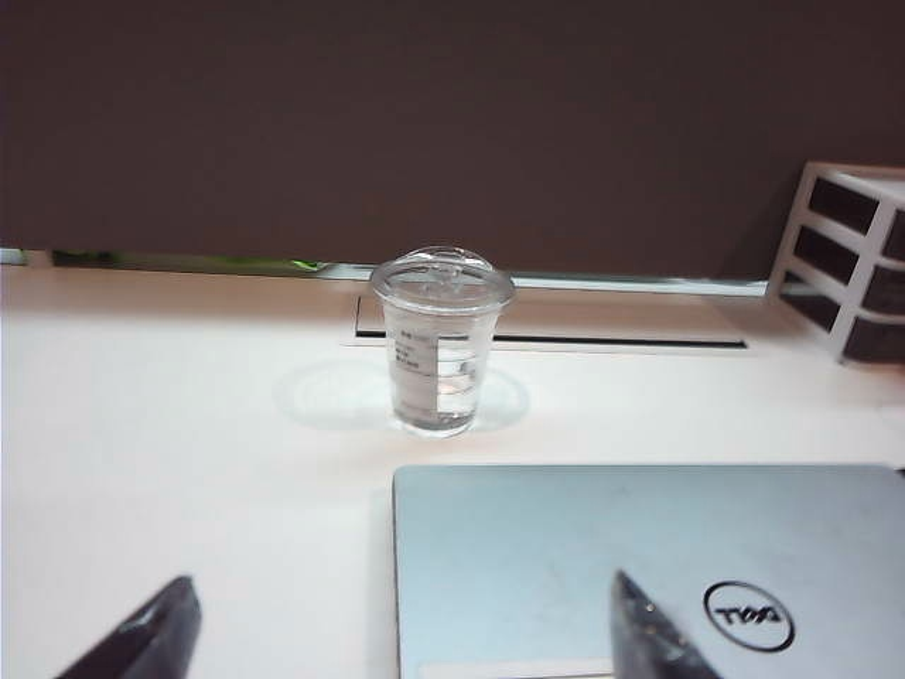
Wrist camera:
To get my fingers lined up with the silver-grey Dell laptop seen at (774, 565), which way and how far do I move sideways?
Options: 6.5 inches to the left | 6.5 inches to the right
6.5 inches to the right
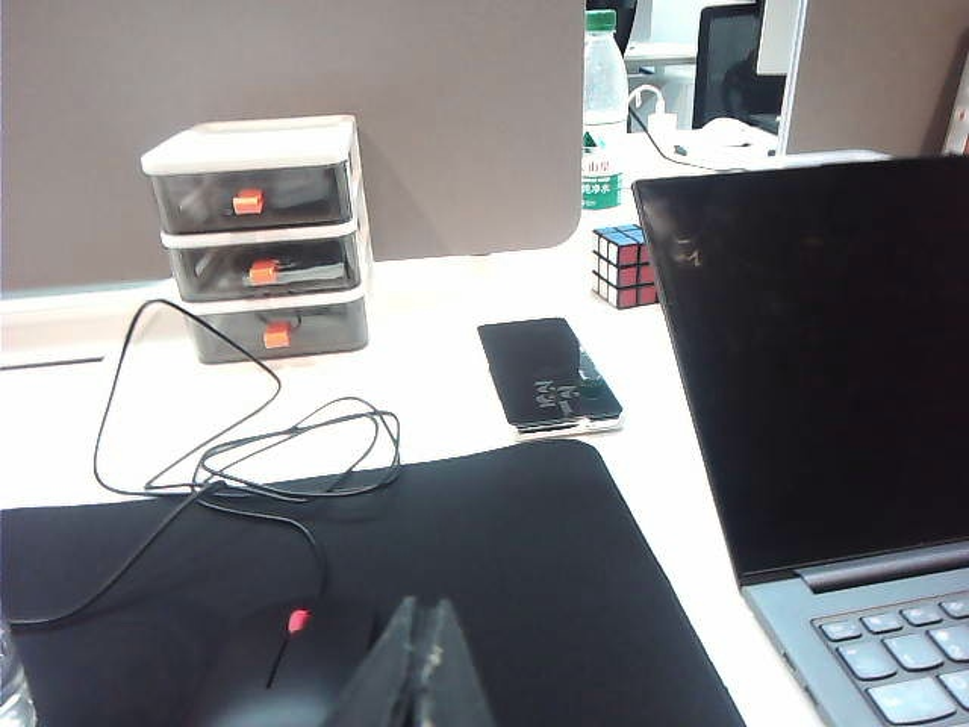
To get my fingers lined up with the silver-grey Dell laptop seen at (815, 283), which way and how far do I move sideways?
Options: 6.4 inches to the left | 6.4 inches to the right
6.4 inches to the right
